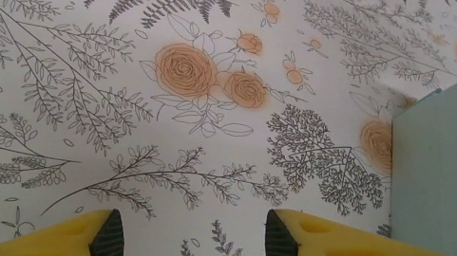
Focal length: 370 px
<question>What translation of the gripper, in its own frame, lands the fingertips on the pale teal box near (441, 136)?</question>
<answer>Right by 0.138m, down by 0.039m, forward by 0.103m</answer>
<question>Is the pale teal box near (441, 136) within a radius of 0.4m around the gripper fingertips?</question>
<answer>Yep</answer>
